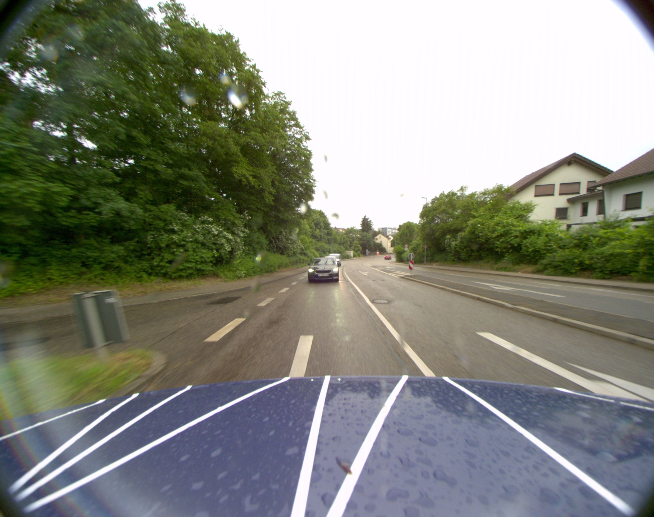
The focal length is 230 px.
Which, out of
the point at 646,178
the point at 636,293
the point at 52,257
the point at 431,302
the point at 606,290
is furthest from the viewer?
the point at 646,178

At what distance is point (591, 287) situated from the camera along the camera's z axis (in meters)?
11.1

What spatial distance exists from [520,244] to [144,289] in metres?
25.6

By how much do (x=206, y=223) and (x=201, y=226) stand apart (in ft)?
2.75

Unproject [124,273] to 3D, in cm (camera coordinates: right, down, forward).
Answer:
(-893, 54, 1007)

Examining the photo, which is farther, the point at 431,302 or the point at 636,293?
the point at 636,293

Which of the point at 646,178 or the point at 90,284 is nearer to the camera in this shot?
the point at 90,284

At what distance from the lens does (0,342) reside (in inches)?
192

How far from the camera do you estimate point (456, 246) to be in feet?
84.1

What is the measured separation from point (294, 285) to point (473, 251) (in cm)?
2047

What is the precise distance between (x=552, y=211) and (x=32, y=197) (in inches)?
1663

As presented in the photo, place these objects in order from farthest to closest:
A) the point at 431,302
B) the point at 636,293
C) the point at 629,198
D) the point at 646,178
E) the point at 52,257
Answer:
the point at 629,198 > the point at 646,178 > the point at 636,293 > the point at 52,257 > the point at 431,302

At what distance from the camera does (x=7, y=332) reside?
5.53 metres

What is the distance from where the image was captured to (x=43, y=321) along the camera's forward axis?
6410mm

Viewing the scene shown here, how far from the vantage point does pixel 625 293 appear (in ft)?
31.0

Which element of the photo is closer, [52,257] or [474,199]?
[52,257]

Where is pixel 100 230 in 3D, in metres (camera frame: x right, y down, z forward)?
(-10.29, -1.40, 10.39)

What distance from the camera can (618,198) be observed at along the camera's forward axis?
20.1m

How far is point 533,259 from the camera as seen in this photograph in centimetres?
1759

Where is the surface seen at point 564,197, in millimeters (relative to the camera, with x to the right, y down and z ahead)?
(28512, -7622, 27758)

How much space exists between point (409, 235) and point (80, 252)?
5968 centimetres

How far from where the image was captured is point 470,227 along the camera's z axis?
70.1 feet

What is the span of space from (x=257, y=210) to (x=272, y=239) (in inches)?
117
